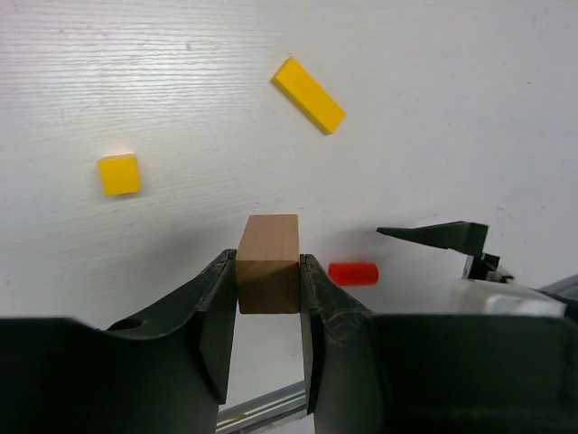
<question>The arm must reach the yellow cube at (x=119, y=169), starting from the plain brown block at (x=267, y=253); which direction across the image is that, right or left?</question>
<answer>left</answer>
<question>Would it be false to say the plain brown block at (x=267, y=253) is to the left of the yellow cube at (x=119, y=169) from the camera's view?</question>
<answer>yes</answer>
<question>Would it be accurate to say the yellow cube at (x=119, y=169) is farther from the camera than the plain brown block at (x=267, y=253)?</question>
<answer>yes</answer>
